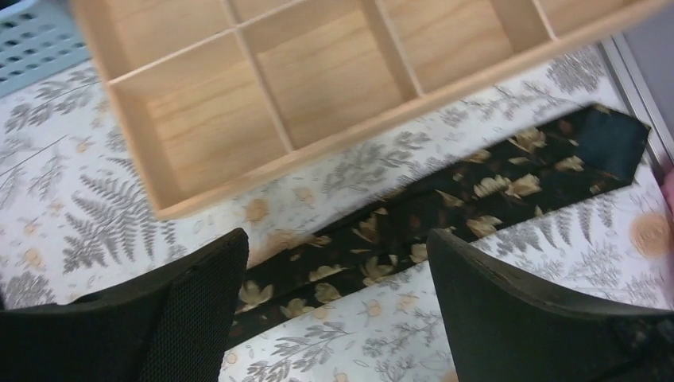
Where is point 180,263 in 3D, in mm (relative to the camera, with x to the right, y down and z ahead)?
(-48, 21, 103)

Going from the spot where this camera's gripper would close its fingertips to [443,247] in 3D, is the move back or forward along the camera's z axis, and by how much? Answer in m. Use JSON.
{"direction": "back", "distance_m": 0.018}

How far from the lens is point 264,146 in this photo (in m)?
0.305

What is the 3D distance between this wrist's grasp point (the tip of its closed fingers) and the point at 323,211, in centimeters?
15.8

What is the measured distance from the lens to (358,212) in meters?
0.299

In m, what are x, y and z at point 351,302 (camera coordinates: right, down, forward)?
(0.010, 0.094, 0.303)

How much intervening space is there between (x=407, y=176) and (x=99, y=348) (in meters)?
0.270

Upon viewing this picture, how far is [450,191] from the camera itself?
295 millimetres

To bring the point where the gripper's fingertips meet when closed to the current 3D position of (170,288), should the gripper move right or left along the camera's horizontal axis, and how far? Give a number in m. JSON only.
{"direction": "left", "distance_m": 0.041}

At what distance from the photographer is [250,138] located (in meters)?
0.306

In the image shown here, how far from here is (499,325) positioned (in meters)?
0.086

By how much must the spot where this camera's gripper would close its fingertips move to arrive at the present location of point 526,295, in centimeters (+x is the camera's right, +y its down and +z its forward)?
(4.3, 0.5, -7.1)

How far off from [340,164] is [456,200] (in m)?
0.105

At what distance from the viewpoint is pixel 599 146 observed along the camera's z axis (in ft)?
0.965

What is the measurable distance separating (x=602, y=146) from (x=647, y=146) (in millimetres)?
47

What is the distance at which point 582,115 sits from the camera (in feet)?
0.976

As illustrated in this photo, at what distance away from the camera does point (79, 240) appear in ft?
1.019

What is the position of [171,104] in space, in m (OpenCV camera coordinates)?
(-0.152, -0.081, 0.307)

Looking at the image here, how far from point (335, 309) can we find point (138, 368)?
0.803ft

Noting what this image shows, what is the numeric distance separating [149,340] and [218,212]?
0.803 feet

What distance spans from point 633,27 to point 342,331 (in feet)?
1.233

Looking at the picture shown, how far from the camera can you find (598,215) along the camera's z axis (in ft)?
0.986
